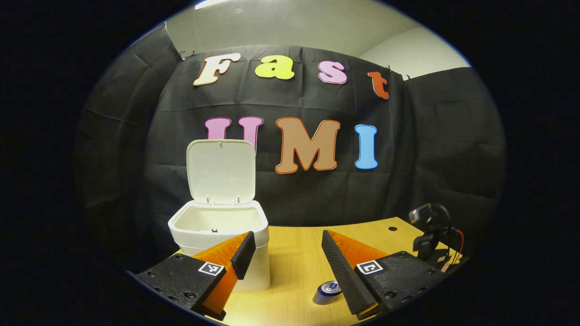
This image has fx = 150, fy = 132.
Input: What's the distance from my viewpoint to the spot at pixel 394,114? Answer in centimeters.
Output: ~69cm
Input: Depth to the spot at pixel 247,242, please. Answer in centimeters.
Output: ~11cm
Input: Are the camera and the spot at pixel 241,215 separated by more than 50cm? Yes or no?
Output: No
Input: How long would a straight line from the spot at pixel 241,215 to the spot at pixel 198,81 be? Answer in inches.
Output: ~35in
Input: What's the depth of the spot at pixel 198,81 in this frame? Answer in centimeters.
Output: ~62cm
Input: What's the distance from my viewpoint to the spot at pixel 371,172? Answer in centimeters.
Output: ~75cm
